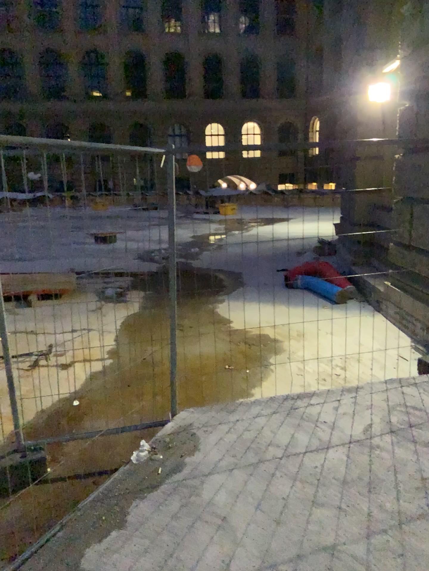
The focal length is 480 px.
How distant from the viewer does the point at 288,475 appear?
2.44m

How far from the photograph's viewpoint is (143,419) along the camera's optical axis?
9.98 ft

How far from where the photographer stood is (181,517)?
7.22 ft

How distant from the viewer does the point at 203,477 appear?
8.09 feet

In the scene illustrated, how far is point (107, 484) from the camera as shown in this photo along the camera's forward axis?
8.08 ft

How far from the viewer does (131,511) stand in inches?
89.0

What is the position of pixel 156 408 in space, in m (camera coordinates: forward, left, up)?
(3.13, 0.38, -0.85)

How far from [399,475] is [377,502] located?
0.79 feet

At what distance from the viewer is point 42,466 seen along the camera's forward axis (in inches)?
113

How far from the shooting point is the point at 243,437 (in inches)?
110

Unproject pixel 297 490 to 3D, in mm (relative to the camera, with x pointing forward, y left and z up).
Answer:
(2318, -408, -1033)

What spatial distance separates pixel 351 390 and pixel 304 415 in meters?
0.46

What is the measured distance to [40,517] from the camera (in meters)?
2.42

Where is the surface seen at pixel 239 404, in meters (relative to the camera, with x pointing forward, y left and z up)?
(3.21, -0.17, -0.84)
